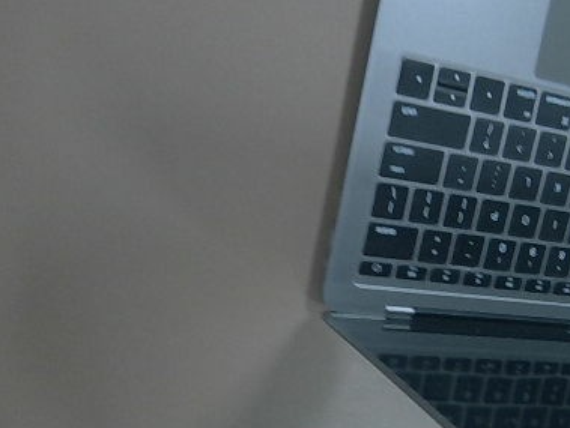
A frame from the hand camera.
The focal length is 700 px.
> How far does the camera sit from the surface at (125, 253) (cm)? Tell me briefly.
Maybe 29.4 cm.
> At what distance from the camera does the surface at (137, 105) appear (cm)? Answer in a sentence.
It's 28.5 cm away.
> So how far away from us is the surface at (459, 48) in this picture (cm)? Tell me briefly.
Around 31.4 cm.
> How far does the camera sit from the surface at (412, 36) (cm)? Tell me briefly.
Roughly 30.7 cm.
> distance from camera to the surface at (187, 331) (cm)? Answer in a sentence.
The depth is 30.8 cm.
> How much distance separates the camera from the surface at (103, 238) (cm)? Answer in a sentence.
It's about 29.0 cm away.
